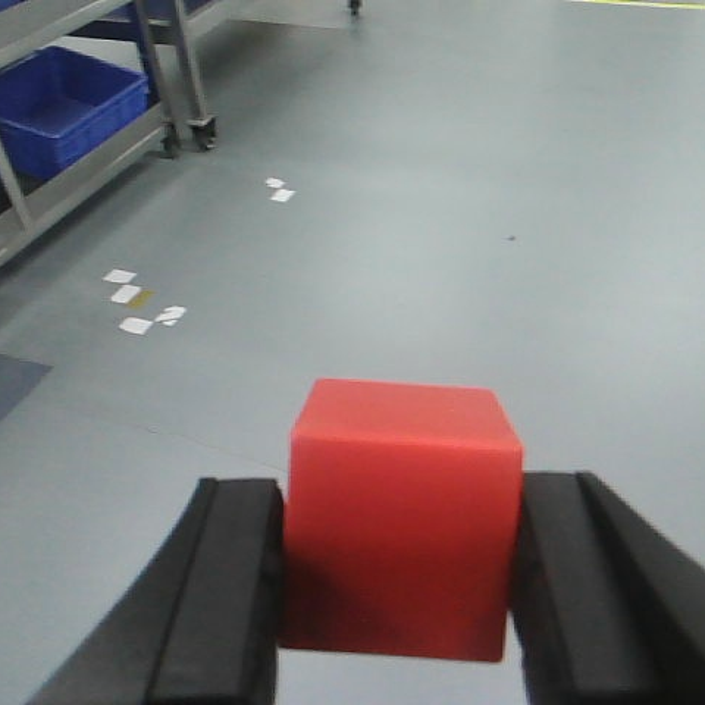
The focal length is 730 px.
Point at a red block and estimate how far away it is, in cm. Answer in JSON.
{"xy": [406, 530], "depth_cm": 11.1}
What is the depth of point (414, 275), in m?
1.726
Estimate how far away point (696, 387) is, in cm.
138.6
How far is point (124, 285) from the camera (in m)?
1.784
